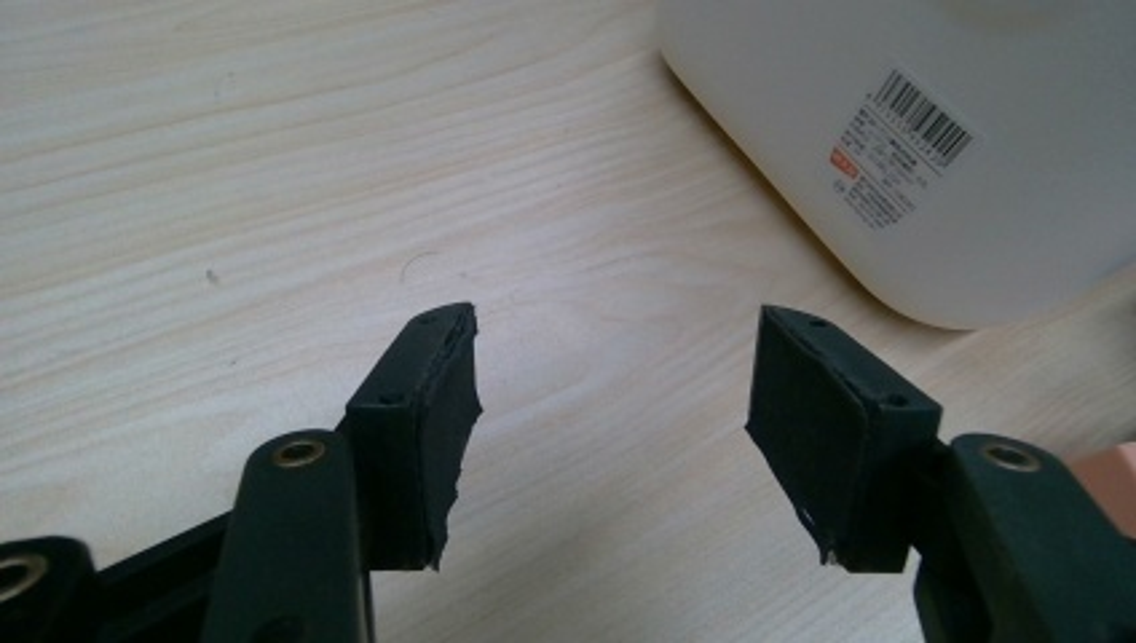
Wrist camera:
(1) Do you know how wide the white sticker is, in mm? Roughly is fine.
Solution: 33 mm
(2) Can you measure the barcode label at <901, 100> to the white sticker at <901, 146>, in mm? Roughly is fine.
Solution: 11 mm
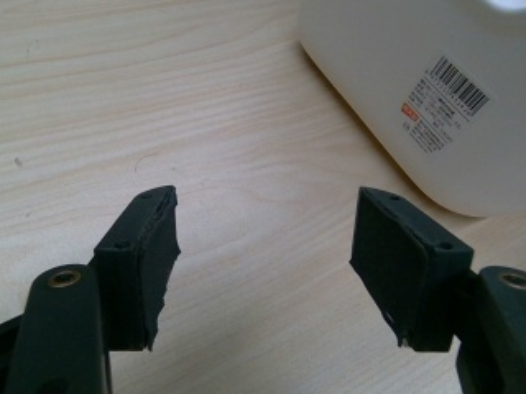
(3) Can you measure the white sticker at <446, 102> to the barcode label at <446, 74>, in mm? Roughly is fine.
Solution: 11 mm
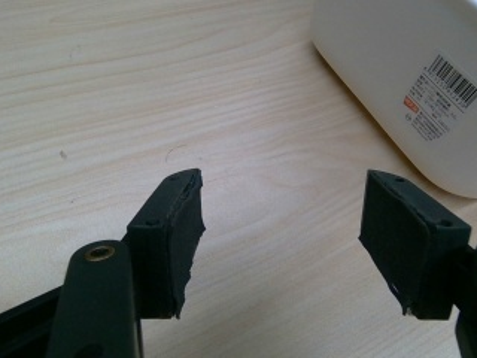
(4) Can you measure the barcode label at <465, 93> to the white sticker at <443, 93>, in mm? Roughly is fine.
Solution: 10 mm
